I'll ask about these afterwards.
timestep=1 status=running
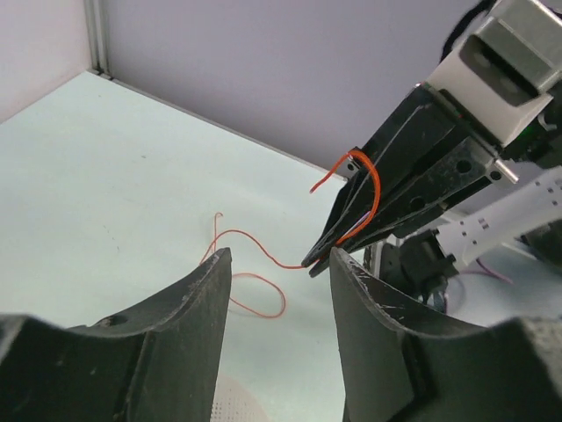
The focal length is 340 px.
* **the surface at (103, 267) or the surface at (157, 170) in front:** The surface at (103, 267)
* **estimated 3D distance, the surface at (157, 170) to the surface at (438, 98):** 55.5 centimetres
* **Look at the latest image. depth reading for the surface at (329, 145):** 81.8 centimetres
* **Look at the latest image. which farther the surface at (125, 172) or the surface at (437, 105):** The surface at (125, 172)
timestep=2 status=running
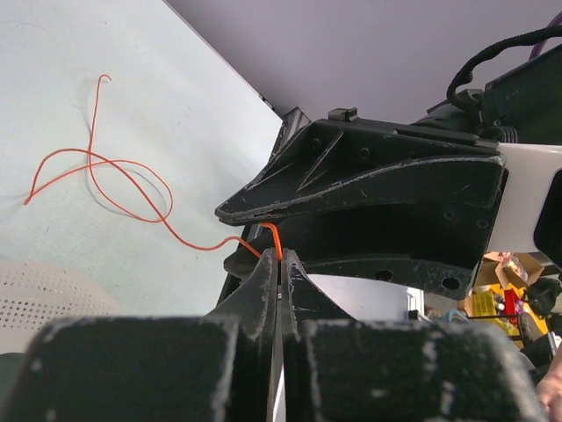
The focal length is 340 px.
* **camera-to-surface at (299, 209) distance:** 15.5 centimetres
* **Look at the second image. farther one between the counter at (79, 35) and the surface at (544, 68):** The counter at (79, 35)
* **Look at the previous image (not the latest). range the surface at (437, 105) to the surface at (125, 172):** 56.7 centimetres
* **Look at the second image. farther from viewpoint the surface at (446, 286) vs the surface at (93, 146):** The surface at (93, 146)
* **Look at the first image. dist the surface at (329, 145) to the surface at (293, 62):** 20.7 centimetres
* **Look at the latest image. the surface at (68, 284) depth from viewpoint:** 30.7 centimetres
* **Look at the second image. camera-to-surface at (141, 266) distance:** 42.8 centimetres
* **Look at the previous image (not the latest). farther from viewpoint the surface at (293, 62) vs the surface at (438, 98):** The surface at (293, 62)
